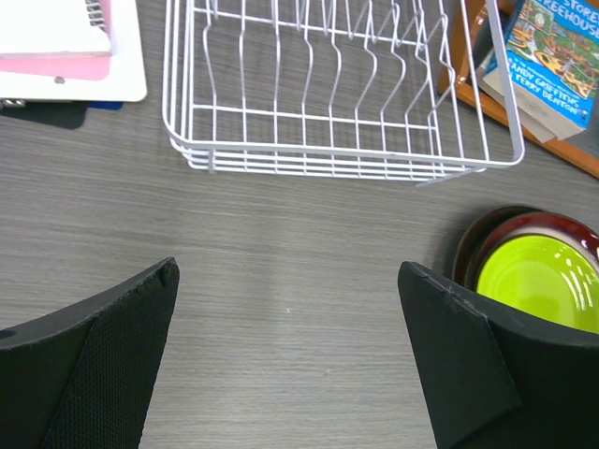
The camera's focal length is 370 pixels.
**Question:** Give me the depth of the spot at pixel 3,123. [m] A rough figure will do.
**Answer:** about 0.32 metres

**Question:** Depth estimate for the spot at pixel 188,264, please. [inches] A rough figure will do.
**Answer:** about 13 inches

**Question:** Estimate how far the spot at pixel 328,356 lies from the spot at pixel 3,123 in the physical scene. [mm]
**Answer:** about 362 millimetres

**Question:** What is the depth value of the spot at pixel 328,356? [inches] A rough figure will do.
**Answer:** about 14 inches

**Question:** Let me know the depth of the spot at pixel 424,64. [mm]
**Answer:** about 451 millimetres

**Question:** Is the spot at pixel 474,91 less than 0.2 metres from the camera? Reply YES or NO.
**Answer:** NO

